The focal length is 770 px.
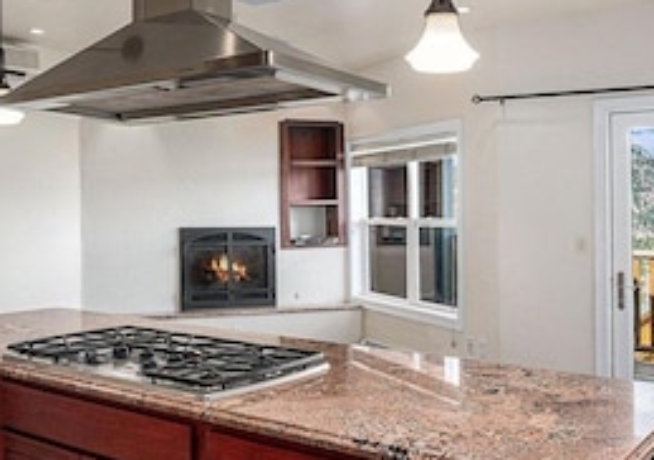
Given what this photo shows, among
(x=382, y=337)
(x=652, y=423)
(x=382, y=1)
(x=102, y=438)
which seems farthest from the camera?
(x=382, y=337)

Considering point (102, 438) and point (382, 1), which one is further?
point (382, 1)

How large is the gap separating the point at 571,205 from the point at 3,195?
3.89m

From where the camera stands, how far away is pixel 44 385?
85.9 inches

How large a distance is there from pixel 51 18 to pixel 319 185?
9.76 feet

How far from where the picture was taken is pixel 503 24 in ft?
17.5

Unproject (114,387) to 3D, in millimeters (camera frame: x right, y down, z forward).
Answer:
(-556, 412, 1986)

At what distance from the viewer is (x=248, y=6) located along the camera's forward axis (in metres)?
4.69

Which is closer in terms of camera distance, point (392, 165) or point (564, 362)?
point (564, 362)

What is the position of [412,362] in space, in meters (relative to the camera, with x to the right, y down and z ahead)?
(0.25, 0.40, 2.31)

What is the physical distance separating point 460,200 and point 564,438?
425cm

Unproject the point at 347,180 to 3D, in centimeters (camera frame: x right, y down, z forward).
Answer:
(18, -45, 710)

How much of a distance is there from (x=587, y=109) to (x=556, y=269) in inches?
41.6

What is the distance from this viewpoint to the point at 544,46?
17.1ft

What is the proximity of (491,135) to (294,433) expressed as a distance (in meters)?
4.20

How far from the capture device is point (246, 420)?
1717 mm

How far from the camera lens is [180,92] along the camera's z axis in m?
2.44

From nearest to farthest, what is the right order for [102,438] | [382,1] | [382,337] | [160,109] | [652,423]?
1. [652,423]
2. [102,438]
3. [160,109]
4. [382,1]
5. [382,337]

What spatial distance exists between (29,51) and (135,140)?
1.06m

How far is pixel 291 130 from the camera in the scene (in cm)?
697

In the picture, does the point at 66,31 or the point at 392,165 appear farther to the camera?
the point at 392,165

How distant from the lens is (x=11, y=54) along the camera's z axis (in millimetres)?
5312

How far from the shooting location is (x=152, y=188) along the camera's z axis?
627 centimetres
